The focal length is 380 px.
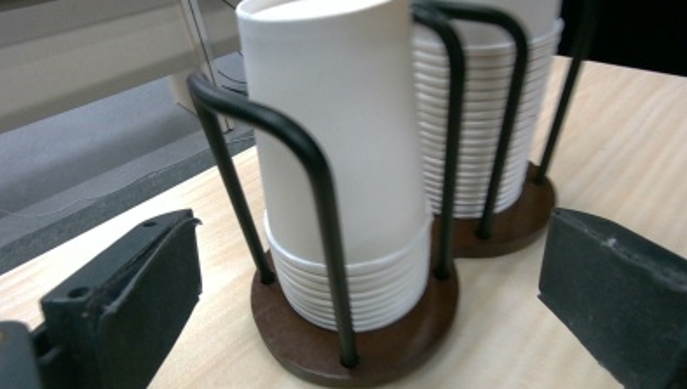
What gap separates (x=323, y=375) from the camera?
6.22 inches

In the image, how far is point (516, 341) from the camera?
0.17 metres

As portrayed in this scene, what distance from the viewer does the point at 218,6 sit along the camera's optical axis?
56.23 inches

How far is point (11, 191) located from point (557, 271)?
77.82 inches

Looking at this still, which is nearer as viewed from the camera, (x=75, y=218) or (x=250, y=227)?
(x=250, y=227)

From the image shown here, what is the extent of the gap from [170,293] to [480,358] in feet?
0.47

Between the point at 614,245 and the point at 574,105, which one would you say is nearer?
the point at 614,245

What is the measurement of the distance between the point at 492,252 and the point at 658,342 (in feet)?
0.48

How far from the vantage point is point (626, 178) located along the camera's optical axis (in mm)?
253

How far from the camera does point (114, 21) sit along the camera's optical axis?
1248 mm

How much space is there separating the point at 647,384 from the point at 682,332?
1.3 centimetres

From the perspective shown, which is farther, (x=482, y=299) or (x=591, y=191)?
(x=591, y=191)

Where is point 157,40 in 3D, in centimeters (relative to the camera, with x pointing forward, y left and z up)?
(136.5, 67.6, 55.9)

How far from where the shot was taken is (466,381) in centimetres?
16.2

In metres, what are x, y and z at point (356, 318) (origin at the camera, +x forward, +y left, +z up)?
(0.164, -0.006, -0.054)

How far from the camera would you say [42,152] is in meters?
1.73

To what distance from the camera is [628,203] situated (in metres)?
0.24
